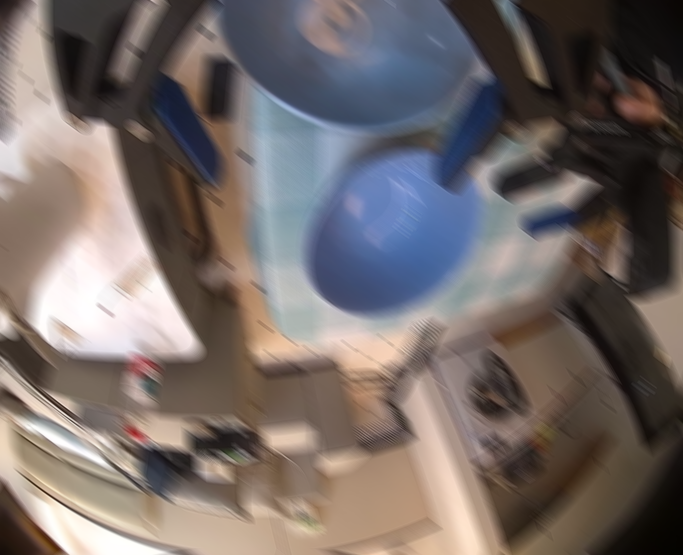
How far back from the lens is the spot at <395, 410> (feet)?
6.3 ft
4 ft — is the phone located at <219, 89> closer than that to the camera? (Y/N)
Y
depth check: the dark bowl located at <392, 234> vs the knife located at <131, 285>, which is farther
The knife
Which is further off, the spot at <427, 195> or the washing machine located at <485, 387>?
The washing machine located at <485, 387>
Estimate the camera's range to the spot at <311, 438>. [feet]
4.1 ft
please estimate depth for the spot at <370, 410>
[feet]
6.2 ft
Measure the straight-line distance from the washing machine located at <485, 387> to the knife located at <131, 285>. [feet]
6.8 ft
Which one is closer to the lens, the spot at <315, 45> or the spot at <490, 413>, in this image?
The spot at <315, 45>
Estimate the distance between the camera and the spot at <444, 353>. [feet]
5.9 ft
